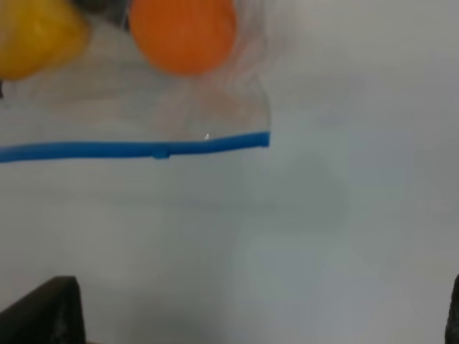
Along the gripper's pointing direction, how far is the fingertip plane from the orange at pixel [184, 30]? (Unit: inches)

Around 10.1 inches

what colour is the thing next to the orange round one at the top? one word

yellow

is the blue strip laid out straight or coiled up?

mostly straight

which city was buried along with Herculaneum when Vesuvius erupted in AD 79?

Pompeii

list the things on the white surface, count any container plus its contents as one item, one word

bag

